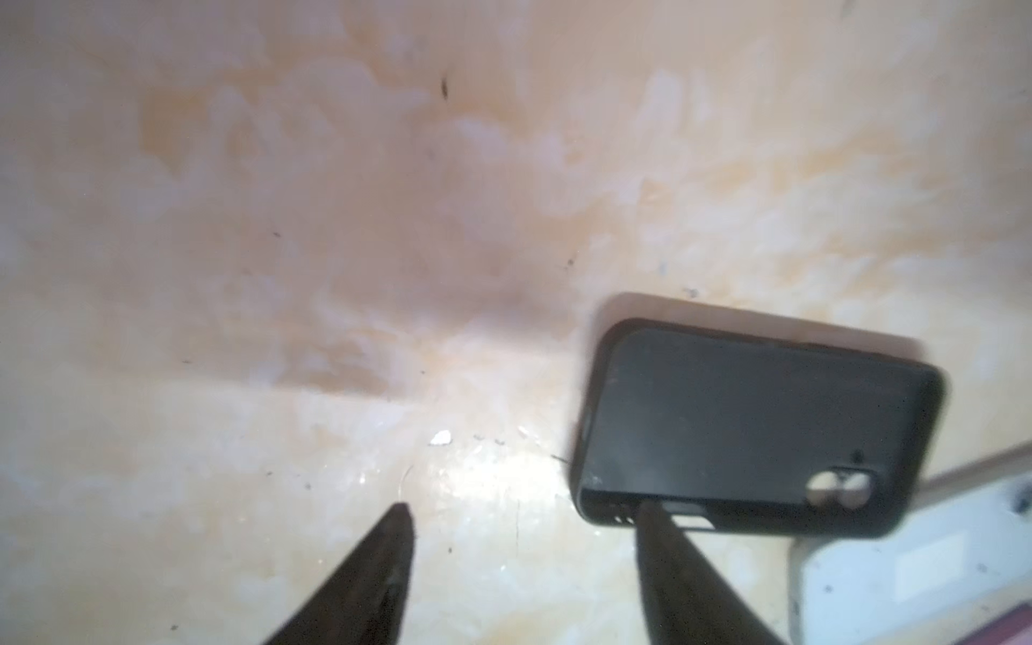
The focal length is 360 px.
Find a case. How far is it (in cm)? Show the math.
Position in the image: (754, 425)
Opposite edges: (748, 534), (764, 337)
Apparent size = sqrt((764 - 748)**2 + (534 - 337)**2) = 198 px
Real size ~ 7.8 cm
Distance from the camera = focal length * real size / apparent size = 360 * 7.8 / 198 = 14.2 cm
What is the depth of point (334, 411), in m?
0.116
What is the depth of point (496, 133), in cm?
10.4
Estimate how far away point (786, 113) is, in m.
0.115
